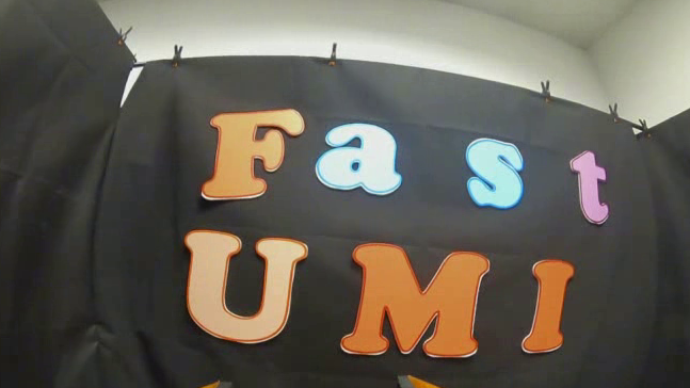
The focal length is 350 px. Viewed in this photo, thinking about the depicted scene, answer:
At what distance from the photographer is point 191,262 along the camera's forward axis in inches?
28.72

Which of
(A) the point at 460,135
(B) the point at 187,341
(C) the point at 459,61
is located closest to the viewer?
(B) the point at 187,341

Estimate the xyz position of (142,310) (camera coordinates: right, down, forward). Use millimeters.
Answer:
(-493, 316, 680)

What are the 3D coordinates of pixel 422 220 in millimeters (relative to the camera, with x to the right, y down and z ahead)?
(180, 65, 769)

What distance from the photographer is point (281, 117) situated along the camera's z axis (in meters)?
0.878

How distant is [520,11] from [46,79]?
2688 millimetres

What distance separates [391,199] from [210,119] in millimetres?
540

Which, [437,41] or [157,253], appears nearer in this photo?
[157,253]

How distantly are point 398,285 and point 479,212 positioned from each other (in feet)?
0.917

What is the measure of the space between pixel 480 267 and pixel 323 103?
61.0 centimetres

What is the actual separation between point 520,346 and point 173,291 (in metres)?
0.874

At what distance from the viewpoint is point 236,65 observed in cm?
96.1

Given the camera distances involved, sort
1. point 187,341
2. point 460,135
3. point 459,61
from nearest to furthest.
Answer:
point 187,341 < point 460,135 < point 459,61

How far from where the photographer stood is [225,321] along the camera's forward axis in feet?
2.256

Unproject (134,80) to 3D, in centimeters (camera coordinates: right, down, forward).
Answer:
(-65.9, -44.4, 89.9)

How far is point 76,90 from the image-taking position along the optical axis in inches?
23.77

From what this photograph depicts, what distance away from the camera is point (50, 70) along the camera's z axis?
49.7 centimetres

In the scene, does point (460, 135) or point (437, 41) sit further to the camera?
point (437, 41)

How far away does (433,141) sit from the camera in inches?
33.15

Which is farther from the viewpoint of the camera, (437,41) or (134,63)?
(437,41)

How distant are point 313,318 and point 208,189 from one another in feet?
1.434

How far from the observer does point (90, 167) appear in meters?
0.669

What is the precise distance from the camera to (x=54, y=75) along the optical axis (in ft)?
1.690
